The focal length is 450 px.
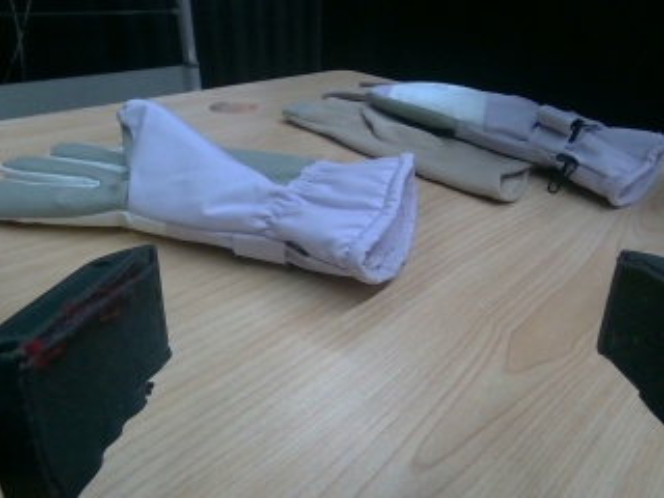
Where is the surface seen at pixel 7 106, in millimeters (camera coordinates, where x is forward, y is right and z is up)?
(950, -680, 298)

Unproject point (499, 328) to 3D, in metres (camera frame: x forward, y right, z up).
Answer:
(0.195, 0.073, -0.035)

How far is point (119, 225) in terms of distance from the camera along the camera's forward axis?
0.819ft

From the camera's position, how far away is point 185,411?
15.5 cm

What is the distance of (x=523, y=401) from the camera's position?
0.533 feet

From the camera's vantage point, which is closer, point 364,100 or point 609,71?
point 364,100

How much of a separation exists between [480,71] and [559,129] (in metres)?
0.377

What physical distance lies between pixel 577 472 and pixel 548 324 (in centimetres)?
7.3

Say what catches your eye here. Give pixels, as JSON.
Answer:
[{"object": "tan glove", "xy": [420, 150]}]

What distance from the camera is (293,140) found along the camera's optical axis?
400 mm

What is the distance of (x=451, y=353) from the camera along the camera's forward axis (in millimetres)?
182

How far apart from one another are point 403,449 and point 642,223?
239 millimetres

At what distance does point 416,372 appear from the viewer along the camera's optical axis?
17.3cm

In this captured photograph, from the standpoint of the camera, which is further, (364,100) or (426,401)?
(364,100)

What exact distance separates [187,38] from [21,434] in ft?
3.991

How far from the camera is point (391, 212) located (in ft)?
0.674

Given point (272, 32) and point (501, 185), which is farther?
point (272, 32)

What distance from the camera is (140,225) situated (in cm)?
24.1
